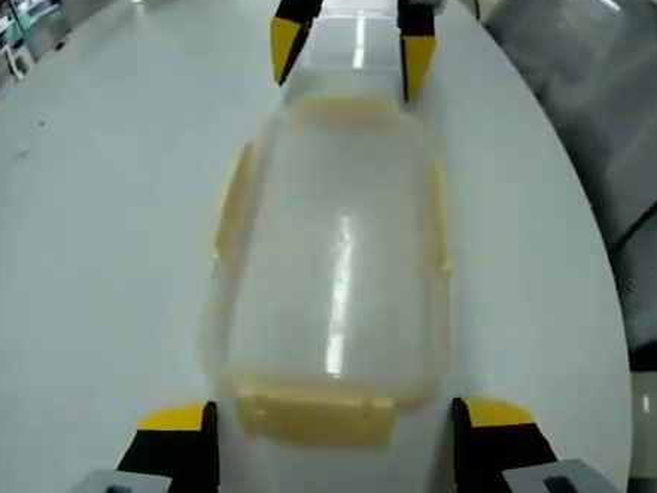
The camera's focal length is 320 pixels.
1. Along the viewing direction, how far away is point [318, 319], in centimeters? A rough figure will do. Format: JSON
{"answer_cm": 14}
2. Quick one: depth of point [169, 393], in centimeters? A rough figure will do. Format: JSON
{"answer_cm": 13}
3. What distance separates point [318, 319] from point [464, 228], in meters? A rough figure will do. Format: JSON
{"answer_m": 0.09}
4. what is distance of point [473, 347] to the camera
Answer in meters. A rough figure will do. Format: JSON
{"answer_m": 0.13}
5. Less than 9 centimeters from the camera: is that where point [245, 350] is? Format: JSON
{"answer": false}
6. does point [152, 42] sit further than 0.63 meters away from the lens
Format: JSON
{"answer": false}
